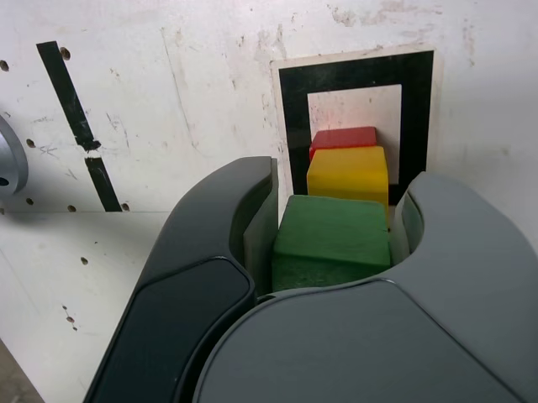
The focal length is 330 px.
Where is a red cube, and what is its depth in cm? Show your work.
Pixel: (343, 136)
Edges: (311, 145), (376, 132)
Size in the image = √((376 - 311)² + (145 - 132)²) = 66 px
True size ≈ 4.4 cm
Distance = focal length · true size / size in the image = 330 · 4.4 / 66 = 22.0 cm
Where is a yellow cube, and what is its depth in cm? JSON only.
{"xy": [346, 175], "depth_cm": 16.6}
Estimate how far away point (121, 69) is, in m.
0.250
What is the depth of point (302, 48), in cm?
21.3
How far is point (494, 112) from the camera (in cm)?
20.2
